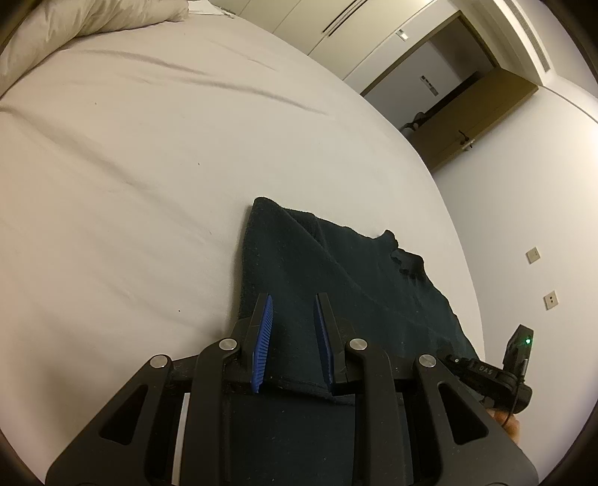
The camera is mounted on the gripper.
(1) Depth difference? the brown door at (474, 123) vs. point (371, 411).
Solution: 63.6 inches.
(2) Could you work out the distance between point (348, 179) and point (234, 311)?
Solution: 11.7 inches.
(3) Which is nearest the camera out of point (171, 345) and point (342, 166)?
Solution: Point (171, 345).
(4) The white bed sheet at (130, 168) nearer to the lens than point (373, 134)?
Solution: Yes.
